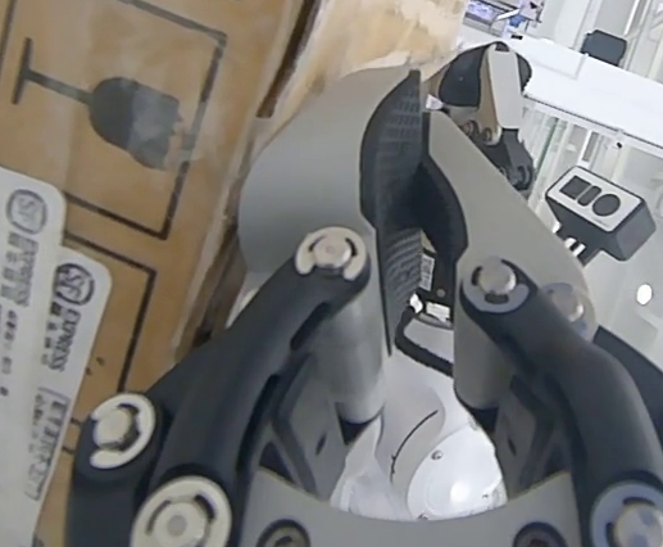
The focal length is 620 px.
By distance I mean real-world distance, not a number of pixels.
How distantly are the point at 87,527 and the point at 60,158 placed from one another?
0.050 metres

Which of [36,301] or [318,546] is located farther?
[36,301]

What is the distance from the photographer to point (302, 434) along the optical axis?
88mm

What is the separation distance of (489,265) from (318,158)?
3.0 cm

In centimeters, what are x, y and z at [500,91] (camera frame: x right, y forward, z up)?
(8.9, 30.8, 9.4)

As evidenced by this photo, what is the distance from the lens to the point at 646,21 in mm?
5312

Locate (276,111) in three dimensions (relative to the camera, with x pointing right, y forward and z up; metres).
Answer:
(-0.008, 0.089, 0.023)

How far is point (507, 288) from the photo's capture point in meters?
0.086

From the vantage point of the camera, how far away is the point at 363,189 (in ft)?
0.300

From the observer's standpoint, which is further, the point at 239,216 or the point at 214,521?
the point at 239,216

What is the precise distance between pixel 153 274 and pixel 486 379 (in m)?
0.052

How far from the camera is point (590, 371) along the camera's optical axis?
0.247ft

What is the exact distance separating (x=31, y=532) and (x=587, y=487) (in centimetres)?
10.2

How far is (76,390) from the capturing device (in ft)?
0.366

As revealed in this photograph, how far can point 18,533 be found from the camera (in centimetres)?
12.7

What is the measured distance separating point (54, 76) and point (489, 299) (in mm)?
71

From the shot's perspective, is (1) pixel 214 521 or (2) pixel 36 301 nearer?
(1) pixel 214 521

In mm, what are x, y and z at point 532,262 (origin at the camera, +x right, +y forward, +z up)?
(31, 93, 1)

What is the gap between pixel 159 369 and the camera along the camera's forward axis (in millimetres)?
107

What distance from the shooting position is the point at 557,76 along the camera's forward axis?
5.022 m
